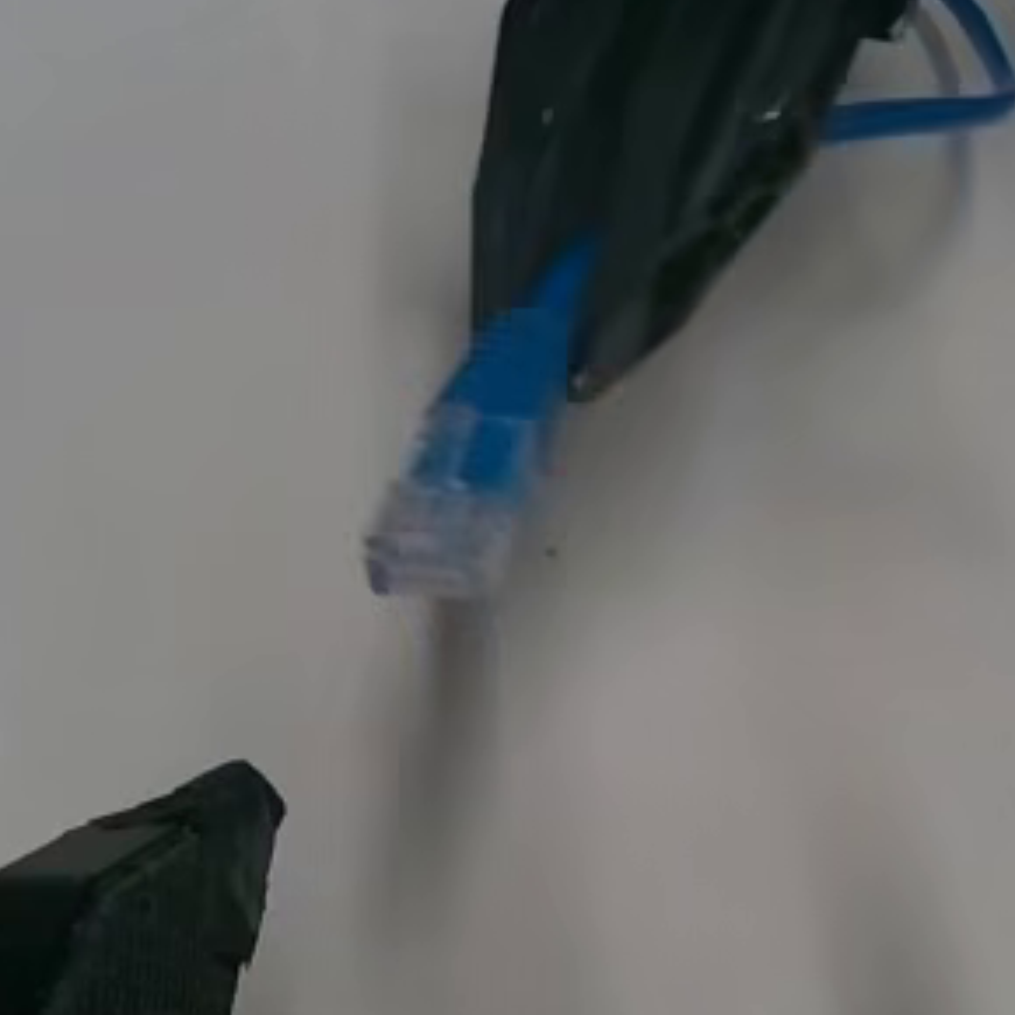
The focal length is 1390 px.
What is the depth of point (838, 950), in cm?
16.4
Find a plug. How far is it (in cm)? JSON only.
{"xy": [456, 498], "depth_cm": 13.0}
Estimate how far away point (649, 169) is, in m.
0.141
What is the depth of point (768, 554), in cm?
20.3
